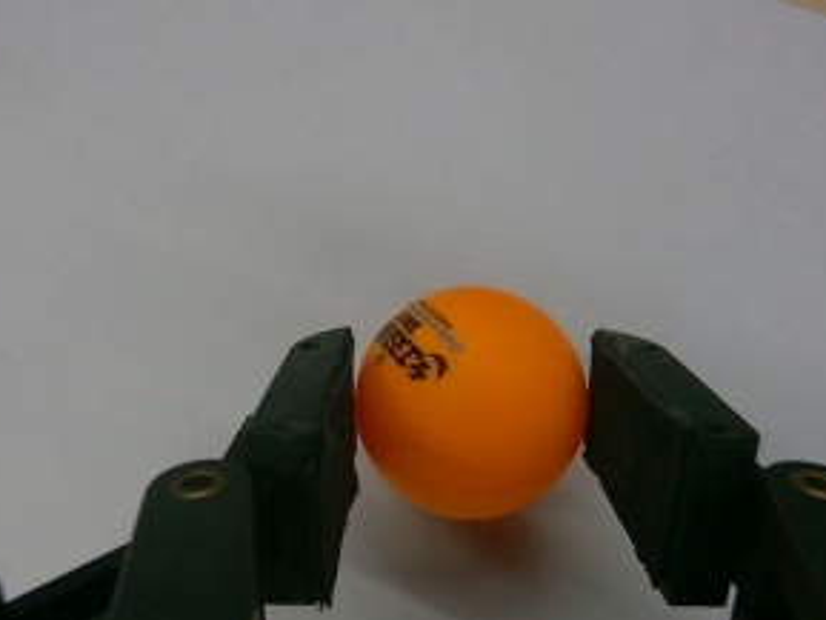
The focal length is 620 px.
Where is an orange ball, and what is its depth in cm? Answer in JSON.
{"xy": [470, 387], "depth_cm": 8.1}
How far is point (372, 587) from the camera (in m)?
0.12
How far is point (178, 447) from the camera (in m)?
0.13
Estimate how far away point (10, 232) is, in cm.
15.4
